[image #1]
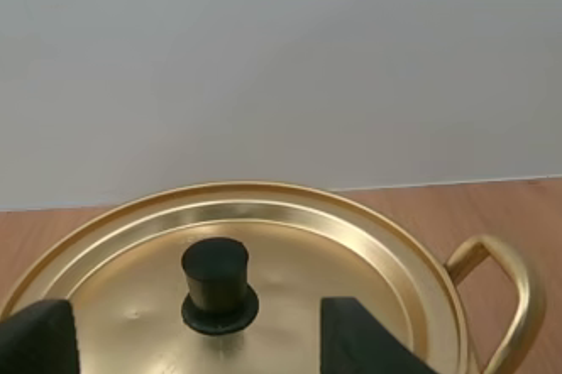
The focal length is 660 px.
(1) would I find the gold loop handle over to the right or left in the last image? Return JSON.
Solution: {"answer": "right"}
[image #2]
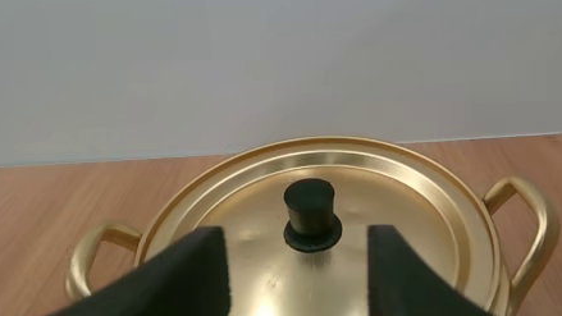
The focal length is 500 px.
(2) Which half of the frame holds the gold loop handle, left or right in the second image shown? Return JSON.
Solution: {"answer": "right"}
